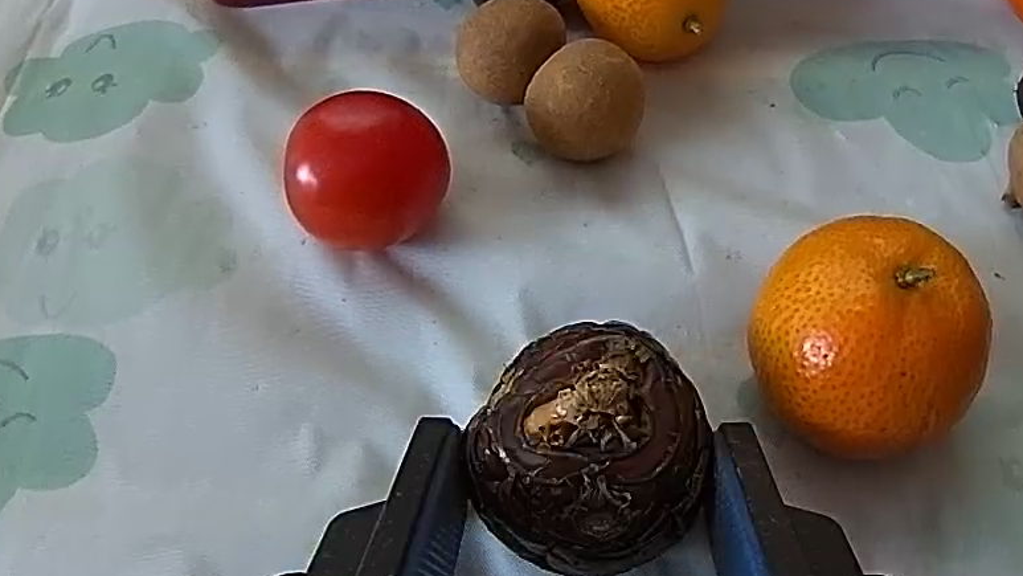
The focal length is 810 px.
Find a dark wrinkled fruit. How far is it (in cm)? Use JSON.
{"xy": [588, 448], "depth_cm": 10.6}
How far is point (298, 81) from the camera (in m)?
0.18
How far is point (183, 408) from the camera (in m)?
0.13
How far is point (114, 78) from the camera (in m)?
0.18
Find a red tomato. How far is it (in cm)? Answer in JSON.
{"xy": [367, 167], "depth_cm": 14.0}
